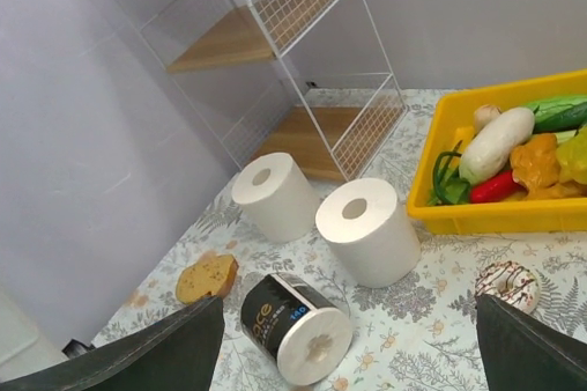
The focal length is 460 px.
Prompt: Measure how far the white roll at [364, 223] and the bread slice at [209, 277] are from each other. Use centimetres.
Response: Around 32 cm.

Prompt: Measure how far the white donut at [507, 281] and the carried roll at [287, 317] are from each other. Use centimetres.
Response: Around 25 cm.

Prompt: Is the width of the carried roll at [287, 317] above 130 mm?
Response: No

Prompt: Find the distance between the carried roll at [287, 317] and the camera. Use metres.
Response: The camera is 0.51 m from the carried roll at [287, 317].

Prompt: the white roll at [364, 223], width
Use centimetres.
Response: About 10 cm across.

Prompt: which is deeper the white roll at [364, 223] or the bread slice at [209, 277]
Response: That would be the bread slice.

